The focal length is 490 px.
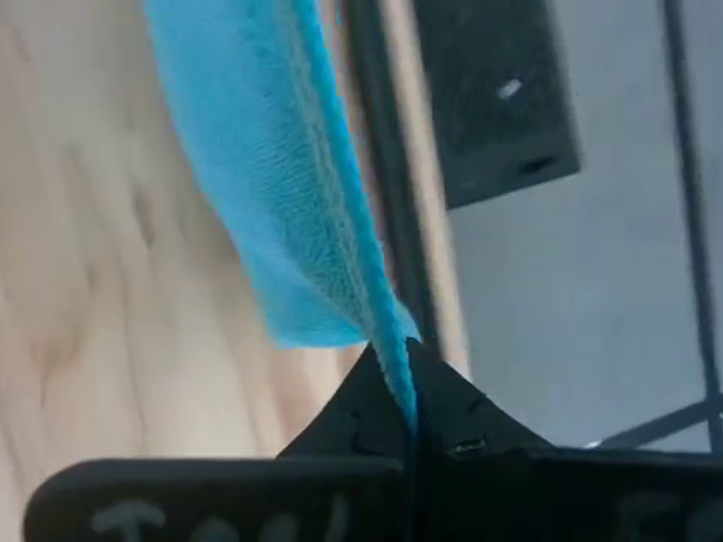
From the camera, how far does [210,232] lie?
0.29 meters

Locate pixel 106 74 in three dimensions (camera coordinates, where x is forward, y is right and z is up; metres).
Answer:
(0.266, -0.144, 0.111)

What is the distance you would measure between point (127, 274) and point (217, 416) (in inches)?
4.06

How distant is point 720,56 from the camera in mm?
1632

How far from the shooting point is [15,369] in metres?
0.26

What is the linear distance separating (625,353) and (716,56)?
100.7cm

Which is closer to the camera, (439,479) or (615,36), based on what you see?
(439,479)

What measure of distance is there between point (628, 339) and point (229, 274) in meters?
1.58

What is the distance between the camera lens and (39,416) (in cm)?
26.4

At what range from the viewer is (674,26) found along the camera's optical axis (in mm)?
1553

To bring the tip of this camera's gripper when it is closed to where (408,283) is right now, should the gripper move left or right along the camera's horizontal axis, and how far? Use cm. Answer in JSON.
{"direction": "right", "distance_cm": 2.6}

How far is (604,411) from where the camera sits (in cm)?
154.8

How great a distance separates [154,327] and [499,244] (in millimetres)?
1205

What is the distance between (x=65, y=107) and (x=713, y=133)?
193.7 centimetres

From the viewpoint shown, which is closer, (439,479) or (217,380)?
(439,479)

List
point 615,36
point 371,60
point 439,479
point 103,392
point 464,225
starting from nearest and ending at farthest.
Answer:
point 439,479, point 103,392, point 371,60, point 464,225, point 615,36

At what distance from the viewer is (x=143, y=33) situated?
0.889 ft

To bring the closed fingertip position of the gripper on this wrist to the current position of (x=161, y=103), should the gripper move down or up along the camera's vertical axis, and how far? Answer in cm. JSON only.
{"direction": "up", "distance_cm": 11.7}

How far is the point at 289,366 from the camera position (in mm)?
315

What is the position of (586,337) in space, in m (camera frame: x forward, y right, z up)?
(1.504, 0.680, -0.203)

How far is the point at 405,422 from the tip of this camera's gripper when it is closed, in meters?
0.03

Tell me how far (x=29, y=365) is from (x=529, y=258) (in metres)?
1.33

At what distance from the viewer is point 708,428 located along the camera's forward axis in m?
1.72

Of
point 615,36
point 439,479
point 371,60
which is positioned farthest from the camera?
point 615,36

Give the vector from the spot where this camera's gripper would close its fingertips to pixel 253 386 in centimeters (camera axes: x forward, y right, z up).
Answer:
(19.8, -7.4, -5.5)

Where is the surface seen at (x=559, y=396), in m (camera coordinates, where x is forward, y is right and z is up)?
(1.482, 0.591, -0.377)

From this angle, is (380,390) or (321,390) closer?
(380,390)
